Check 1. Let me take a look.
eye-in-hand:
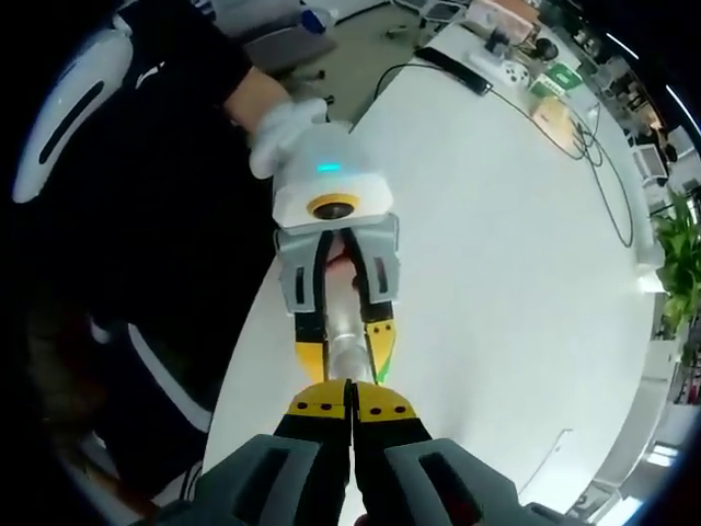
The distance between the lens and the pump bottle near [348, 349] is 6.7 inches.
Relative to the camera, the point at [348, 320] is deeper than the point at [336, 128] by 4.7 inches.
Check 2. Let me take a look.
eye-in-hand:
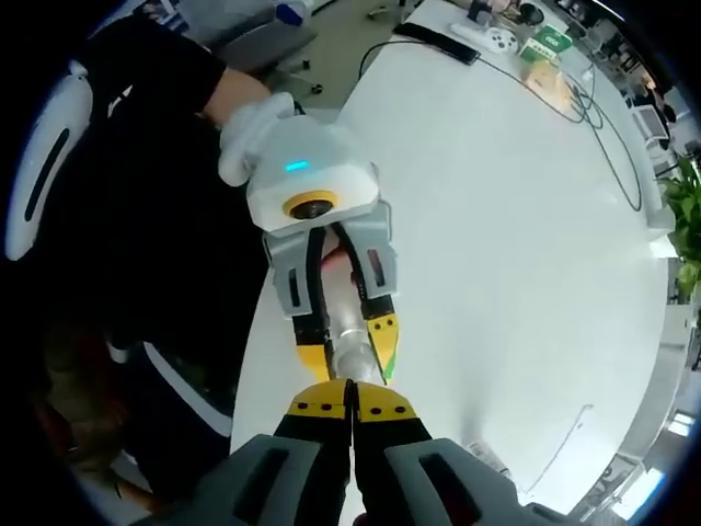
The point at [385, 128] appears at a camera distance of 9.6 inches.
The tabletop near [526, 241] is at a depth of 9.4 inches.
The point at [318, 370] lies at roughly 6.2 inches from the camera.
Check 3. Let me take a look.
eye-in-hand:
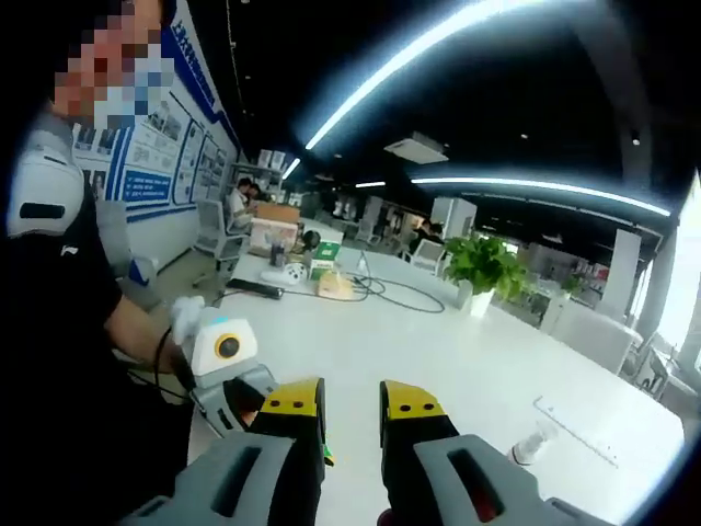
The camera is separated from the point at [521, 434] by 9.7 inches.
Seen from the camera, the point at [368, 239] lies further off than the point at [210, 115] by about 117.3 inches.
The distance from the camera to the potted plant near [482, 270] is 29.7 inches.
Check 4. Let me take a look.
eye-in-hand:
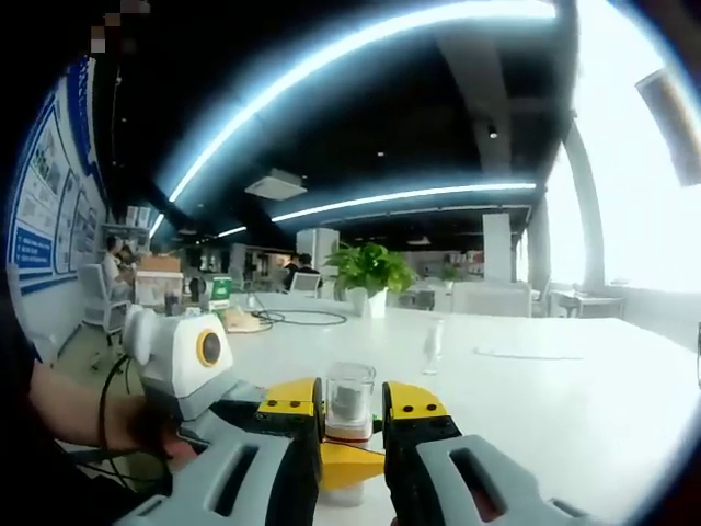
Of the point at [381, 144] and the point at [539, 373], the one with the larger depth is the point at [381, 144].
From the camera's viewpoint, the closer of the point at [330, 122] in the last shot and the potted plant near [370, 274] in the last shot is the potted plant near [370, 274] in the last shot.
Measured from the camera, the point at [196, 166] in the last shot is 102.5 inches away.
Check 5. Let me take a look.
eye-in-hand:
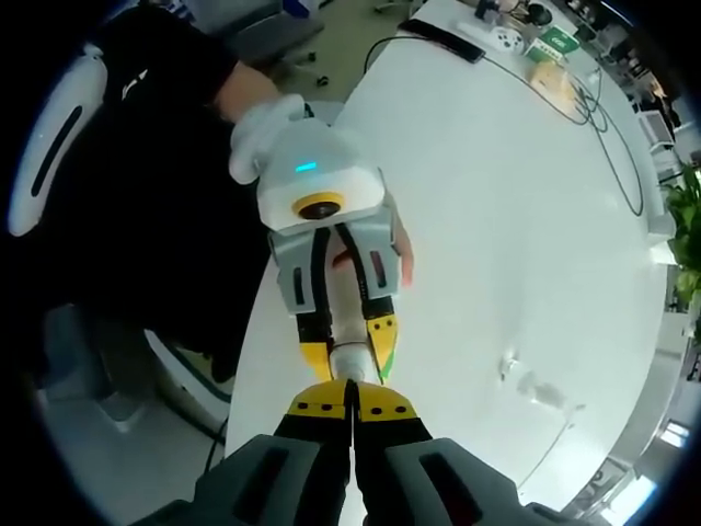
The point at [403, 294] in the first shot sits 9.6 inches from the camera.
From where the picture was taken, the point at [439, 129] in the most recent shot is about 9.7 inches away.
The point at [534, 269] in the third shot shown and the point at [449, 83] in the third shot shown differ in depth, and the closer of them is the point at [449, 83] in the third shot shown.
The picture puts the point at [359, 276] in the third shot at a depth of 41.0 inches.
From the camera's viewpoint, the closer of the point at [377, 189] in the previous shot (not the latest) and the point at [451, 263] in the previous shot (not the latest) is the point at [377, 189] in the previous shot (not the latest).
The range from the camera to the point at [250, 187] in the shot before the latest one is 147.7 inches.
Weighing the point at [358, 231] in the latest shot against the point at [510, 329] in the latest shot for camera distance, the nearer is the point at [358, 231] in the latest shot.
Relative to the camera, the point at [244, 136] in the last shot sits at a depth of 3.8 inches.
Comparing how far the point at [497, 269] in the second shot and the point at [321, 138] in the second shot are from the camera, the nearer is the point at [321, 138] in the second shot.
